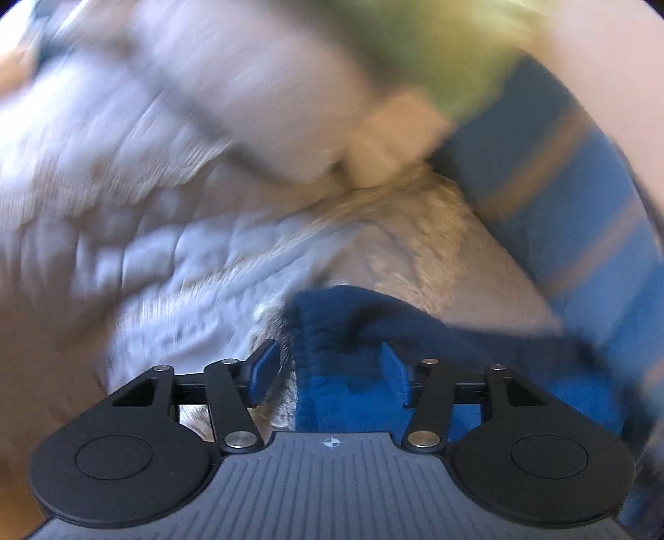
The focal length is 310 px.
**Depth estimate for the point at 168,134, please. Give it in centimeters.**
About 23.8 cm

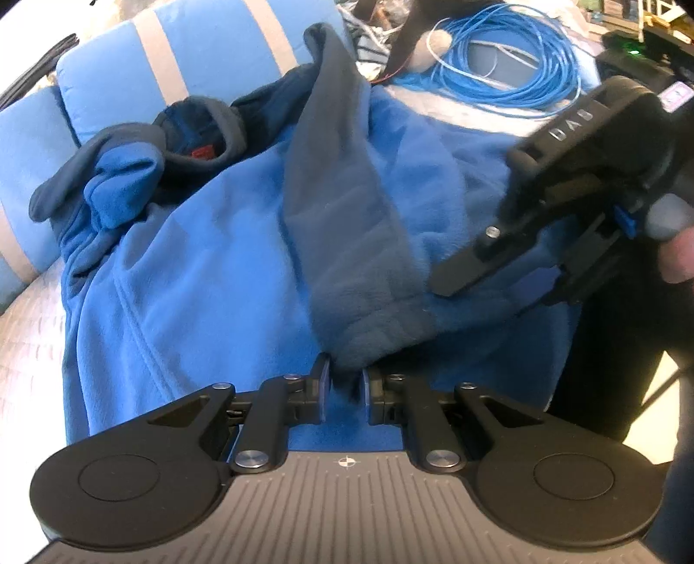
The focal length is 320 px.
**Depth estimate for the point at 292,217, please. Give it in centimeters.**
About 23.5 cm

